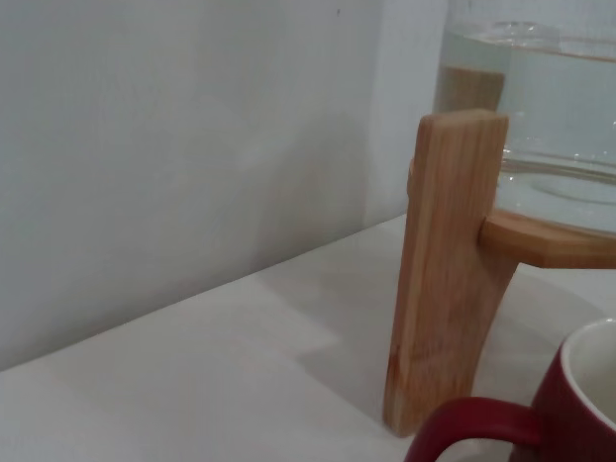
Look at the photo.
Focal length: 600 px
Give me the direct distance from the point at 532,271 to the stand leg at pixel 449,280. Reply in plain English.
They're about 204 millimetres apart.
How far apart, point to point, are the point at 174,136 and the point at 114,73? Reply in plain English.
About 48 millimetres apart.
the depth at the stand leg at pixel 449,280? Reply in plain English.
I'd estimate 239 millimetres.
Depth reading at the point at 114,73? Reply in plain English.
Roughly 287 millimetres.
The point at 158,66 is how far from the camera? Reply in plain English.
Looks like 302 millimetres.
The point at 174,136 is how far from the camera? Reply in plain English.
The point at 174,136 sits about 323 millimetres away.
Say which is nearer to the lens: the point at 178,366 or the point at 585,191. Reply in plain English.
The closer one is the point at 585,191.
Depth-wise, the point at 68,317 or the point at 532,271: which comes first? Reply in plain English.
The point at 68,317 is closer to the camera.
